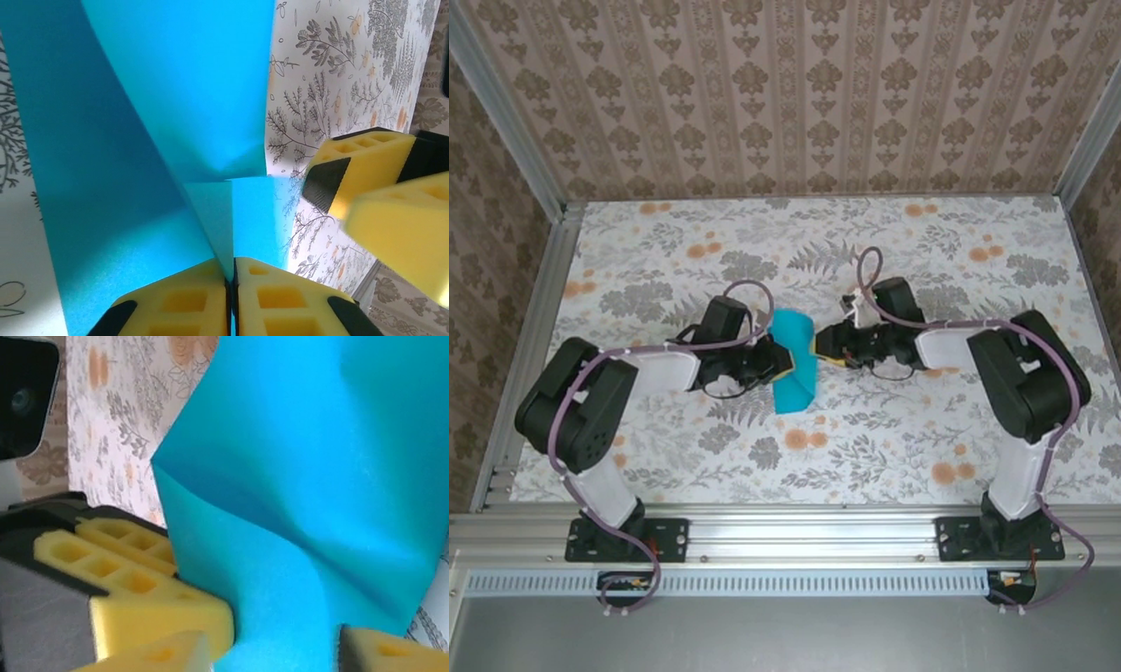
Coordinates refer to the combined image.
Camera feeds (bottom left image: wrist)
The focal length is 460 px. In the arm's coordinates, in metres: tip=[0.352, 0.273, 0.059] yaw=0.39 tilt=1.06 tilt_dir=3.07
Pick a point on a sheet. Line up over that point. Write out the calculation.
Sheet: at (360, 370)
Where the gripper would land: (404, 612)
Offset right in the picture ≈ 0.003 m
Offset up in the picture ≈ 0.057 m
Picture right, in the arm's axes = (cos(yaw), sin(yaw)) = (cos(0.39), sin(0.39)) = (0.925, 0.380)
Picture up, in the arm's axes = (-sin(yaw), cos(yaw)) = (-0.380, 0.925)
Move = offset right × picture right + offset up × picture up = 0.003 × (0.925, 0.380) + 0.057 × (-0.380, 0.925) = (-0.019, 0.054) m
Goal = tip + move = (0.352, 0.273) + (-0.019, 0.054) = (0.333, 0.327) m
Length of the move = √((-0.019)² + 0.054²) = 0.057 m
Lined up already (within 0.02 m)? 0.057 ≥ 0.02, so no
